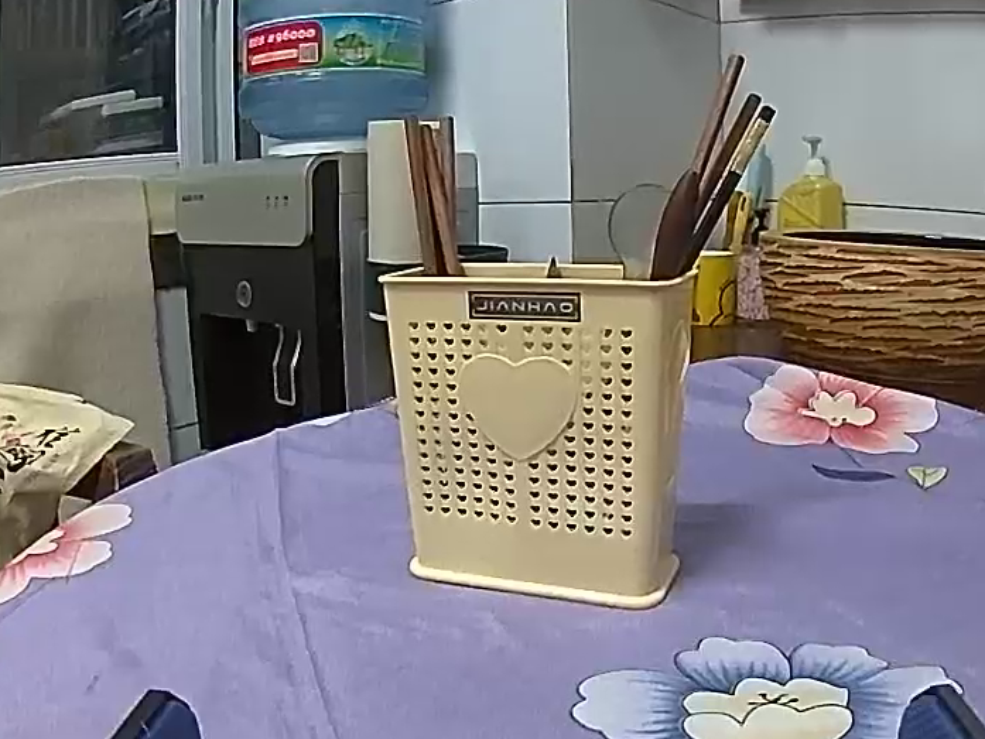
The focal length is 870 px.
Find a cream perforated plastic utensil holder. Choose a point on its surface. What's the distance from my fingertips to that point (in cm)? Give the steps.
Where the fingertips would meet: at (552, 681), depth: about 12.9 cm
Cream perforated plastic utensil holder: at (541, 400), depth: about 39.2 cm
Ahead = object depth - fingertip depth = 39.2 - 12.9 = 26.3 cm
Right of the fingertips: about -0.2 cm
Down from the fingertips: about -5.5 cm
Total distance = sqrt(ahead^2 + right^2 + down^2) = sqrt(26.3^2 + (-0.2)^2 + (-5.5)^2) = 26.9 cm
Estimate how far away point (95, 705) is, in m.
0.319
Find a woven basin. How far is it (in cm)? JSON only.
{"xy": [886, 304], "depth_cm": 81.3}
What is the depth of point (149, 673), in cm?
34.5
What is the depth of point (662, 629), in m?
0.386
